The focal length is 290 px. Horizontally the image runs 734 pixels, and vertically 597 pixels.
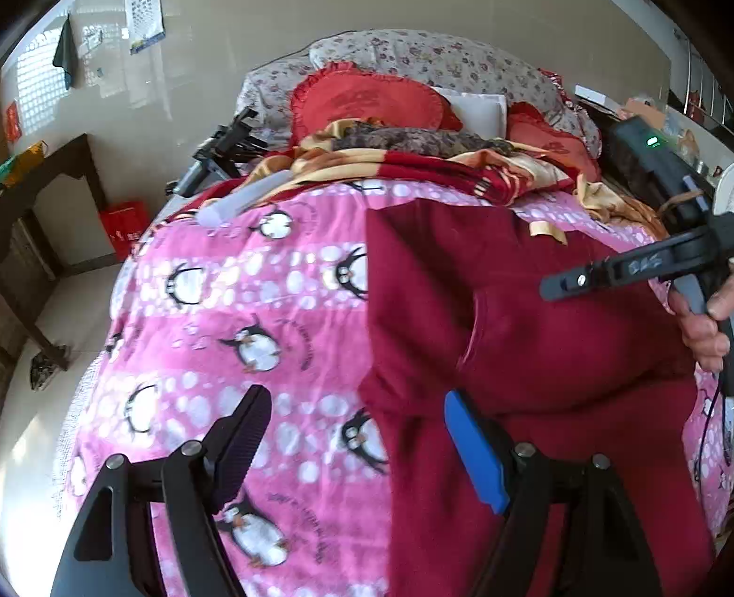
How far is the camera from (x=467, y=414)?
0.297 ft

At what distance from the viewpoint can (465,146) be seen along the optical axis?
37.1 centimetres

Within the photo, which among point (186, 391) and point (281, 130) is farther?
point (281, 130)

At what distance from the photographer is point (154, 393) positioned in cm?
16.6

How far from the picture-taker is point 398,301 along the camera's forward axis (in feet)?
0.678

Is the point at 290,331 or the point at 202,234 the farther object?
the point at 202,234

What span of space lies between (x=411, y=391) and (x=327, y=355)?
70mm

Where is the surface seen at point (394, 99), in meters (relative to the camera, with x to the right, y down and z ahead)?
(0.069, -0.460, 0.549)

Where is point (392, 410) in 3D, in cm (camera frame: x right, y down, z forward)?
(1.7, 7.3, 17.9)

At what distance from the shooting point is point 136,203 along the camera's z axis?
38.55 inches

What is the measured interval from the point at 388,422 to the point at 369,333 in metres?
0.064

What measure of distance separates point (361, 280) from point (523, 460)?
203mm

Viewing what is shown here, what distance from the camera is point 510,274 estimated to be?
235mm

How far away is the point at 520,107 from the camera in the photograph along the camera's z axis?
68.8 cm

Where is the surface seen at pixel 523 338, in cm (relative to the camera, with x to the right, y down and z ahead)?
(12.5, 3.0, 20.3)

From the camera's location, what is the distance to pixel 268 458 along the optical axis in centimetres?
15.8

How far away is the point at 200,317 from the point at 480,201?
0.337m

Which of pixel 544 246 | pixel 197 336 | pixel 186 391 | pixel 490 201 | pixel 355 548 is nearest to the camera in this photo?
pixel 355 548

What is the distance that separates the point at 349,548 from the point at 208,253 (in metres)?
0.288

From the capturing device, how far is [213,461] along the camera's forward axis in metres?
0.062

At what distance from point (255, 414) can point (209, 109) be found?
4.176 feet

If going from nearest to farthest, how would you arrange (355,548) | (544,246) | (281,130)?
(355,548) → (544,246) → (281,130)

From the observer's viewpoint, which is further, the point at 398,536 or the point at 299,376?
the point at 299,376
